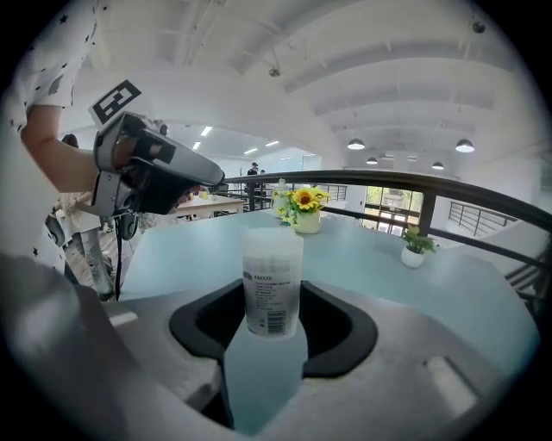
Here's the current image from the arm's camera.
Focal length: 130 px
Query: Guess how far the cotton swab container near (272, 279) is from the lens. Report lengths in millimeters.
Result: 77
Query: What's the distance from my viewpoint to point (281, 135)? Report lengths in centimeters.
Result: 325.0
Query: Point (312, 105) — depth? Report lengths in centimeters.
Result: 343.3
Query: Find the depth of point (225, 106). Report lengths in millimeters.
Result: 2146
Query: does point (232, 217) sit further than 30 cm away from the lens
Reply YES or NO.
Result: YES
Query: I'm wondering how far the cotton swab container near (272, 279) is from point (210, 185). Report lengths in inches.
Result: 4.7
